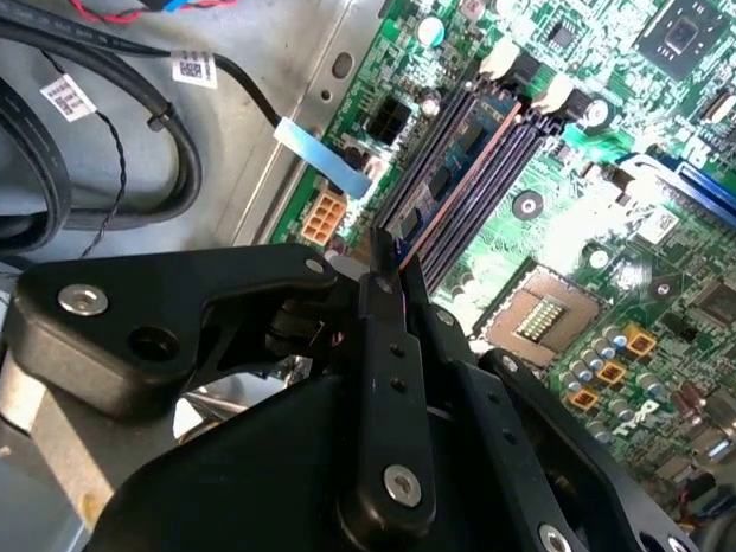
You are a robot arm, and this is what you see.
How distant is the spot at pixel (577, 290) from the spot at pixel (383, 268) in m? -> 0.104 m
what depth is the spot at pixel (667, 320) at
Answer in m. -> 0.206 m
What's the 3D distance the spot at pixel (487, 113) to the spot at pixel (600, 114) in m? -> 0.042 m
How far into the scene is the spot at pixel (487, 113), counting from the camera in m? -> 0.157 m
distance camera the spot at pixel (383, 268)
Answer in m. -> 0.135 m
